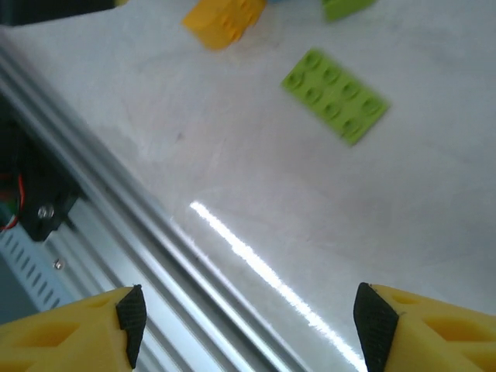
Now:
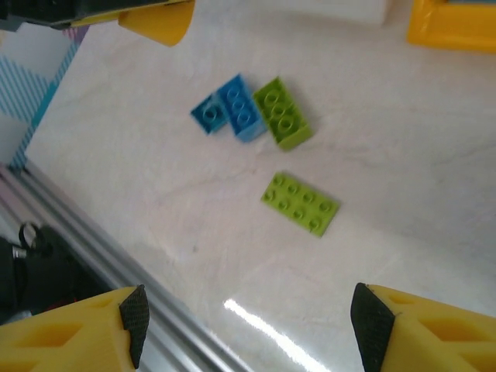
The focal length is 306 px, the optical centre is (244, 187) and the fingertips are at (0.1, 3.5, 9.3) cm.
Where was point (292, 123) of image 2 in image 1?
out of view
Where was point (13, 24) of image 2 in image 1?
out of view
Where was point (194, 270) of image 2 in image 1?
[177, 162]
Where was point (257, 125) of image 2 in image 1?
out of view
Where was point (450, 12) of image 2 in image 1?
out of view
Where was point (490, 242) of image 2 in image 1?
out of view
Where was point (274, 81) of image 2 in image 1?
out of view
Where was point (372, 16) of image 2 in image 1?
out of view
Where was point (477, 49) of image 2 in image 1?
out of view
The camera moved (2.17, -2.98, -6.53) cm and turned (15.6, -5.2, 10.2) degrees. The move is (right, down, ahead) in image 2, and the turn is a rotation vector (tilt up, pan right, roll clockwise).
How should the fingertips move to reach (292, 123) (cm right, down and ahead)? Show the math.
Match in image 1: out of view, so can't triangulate
Depth ≈ 26.9 cm
Right of the camera = (x − centre x) × depth ÷ focal length = (292 − 244) × 26.9 ÷ 306 = 4.2 cm
Down from the camera = (y − centre y) × depth ÷ focal length = (123 − 187) × 26.9 ÷ 306 = -5.6 cm
Offset = (right, down, depth) − fingertips = (4.2, -5.6, 26.9) − (0.1, 3.5, 9.3) = (4.1, -9.1, 17.6) cm
If I closed now, would that point be between the fingertips? no
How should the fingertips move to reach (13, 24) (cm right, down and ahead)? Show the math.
Match in image 1: out of view, so can't triangulate
Depth ≈ 12.8 cm
Right of the camera ≈ -9.8 cm
Down from the camera ≈ -6.9 cm
Offset = (right, down, depth) − fingertips = (-9.8, -6.9, 12.8) − (0.1, 3.5, 9.3) = (-9.9, -10.4, 3.5) cm
If I closed now, would that point be between the fingertips? no
